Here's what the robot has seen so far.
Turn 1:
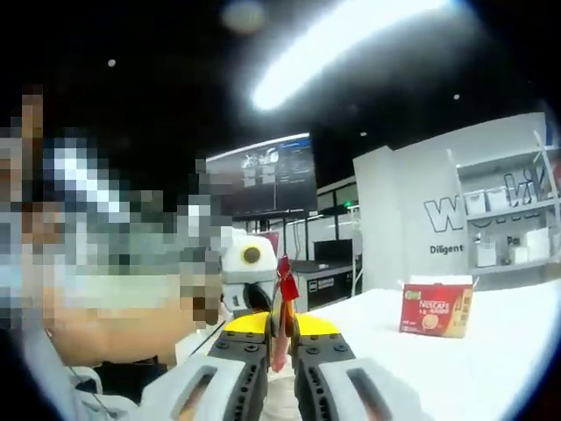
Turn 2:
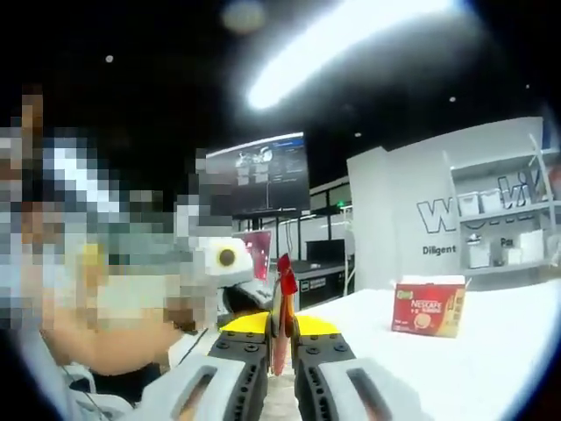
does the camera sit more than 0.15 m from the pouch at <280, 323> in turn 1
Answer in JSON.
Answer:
{"result": false}
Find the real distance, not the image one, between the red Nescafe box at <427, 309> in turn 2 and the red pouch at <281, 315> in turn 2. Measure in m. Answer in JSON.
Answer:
{"result_m": 0.55}
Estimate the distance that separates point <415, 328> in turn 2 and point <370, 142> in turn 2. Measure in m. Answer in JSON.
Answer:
{"result_m": 2.83}
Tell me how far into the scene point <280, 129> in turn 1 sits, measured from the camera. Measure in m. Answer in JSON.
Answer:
{"result_m": 2.40}
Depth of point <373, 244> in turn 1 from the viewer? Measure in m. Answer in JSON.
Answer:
{"result_m": 2.53}
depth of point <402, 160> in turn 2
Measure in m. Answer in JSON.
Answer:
{"result_m": 2.34}
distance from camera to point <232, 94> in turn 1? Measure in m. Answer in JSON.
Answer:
{"result_m": 1.69}
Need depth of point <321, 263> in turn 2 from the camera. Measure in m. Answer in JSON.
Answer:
{"result_m": 2.94}
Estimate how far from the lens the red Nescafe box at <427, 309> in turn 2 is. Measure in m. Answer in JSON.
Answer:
{"result_m": 0.38}
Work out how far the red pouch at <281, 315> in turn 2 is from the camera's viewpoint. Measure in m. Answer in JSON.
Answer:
{"result_m": 0.10}
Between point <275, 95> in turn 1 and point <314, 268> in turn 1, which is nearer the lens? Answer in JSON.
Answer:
{"result": "point <275, 95> in turn 1"}
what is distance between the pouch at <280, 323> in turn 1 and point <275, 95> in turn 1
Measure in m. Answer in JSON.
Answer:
{"result_m": 2.10}
